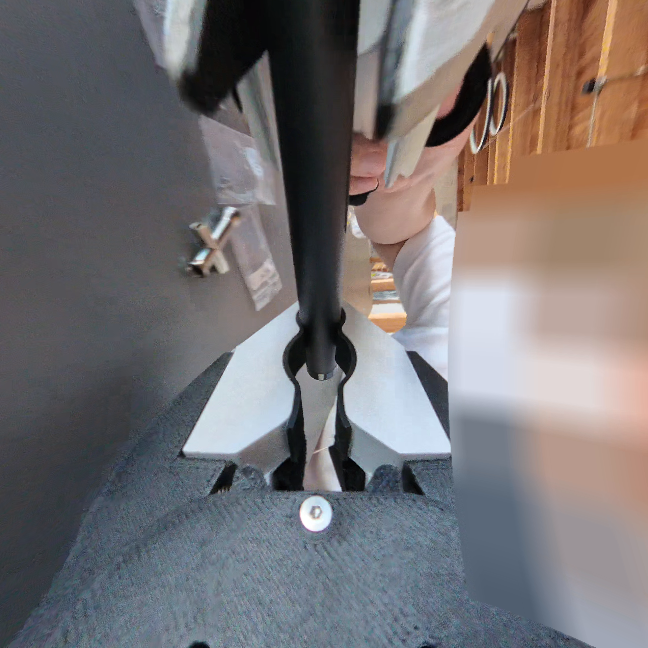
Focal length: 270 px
Which of the two, the point at (88, 385) or the point at (309, 358), is further from the camera?
the point at (309, 358)
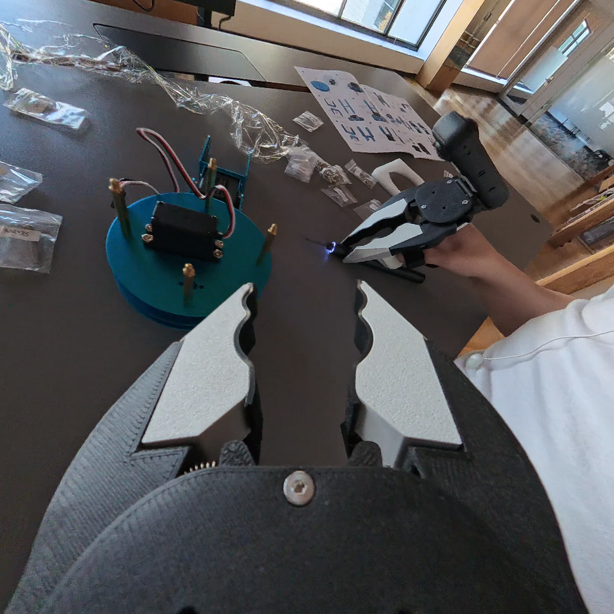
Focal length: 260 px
Which of the two, the point at (578, 239) or the point at (188, 187), is further from the camera?
the point at (578, 239)
